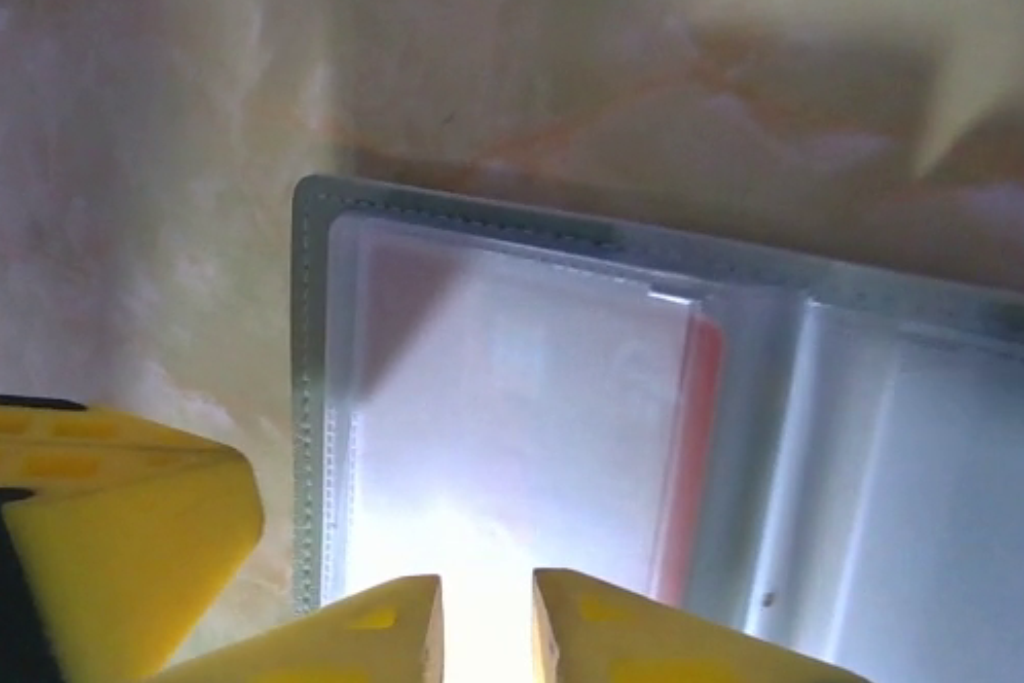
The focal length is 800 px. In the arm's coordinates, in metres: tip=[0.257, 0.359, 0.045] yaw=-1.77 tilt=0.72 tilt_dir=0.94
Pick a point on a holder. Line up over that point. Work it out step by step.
Holder: pixel (632, 400)
Where the gripper would land: (579, 547)
Offset right in the image ~ 0.008 m
Offset up in the image ~ 0.022 m
Image right, in the arm's axes = (cos(yaw), sin(yaw)) = (cos(-1.77), sin(-1.77)) = (-0.198, -0.980)
Image up, in the arm's axes = (-sin(yaw), cos(yaw)) = (0.980, -0.198)
Move = offset right * image right + offset up * image up = 0.008 * (-0.198, -0.980) + 0.022 * (0.980, -0.198) = (0.020, -0.012) m
Target = tip + move = (0.257, 0.359) + (0.020, -0.012) = (0.277, 0.347) m
Length of the move = sqrt(0.020**2 + (-0.012)**2) = 0.023 m
Lined up to begin with (within 0.02 m)? 0.023 >= 0.02, so no
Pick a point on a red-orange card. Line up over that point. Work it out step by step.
Red-orange card: pixel (696, 451)
Where the gripper would land: (579, 547)
Offset right in the image ~ 0.016 m
Offset up in the image ~ 0.017 m
Image right, in the arm's axes = (cos(yaw), sin(yaw)) = (cos(-1.77), sin(-1.77)) = (-0.198, -0.980)
Image up, in the arm's axes = (-sin(yaw), cos(yaw)) = (0.980, -0.198)
Move = offset right * image right + offset up * image up = 0.016 * (-0.198, -0.980) + 0.017 * (0.980, -0.198) = (0.013, -0.019) m
Target = tip + move = (0.257, 0.359) + (0.013, -0.019) = (0.270, 0.340) m
Length of the move = sqrt(0.013**2 + (-0.019)**2) = 0.023 m
Lined up to begin with (within 0.02 m)? 0.023 >= 0.02, so no
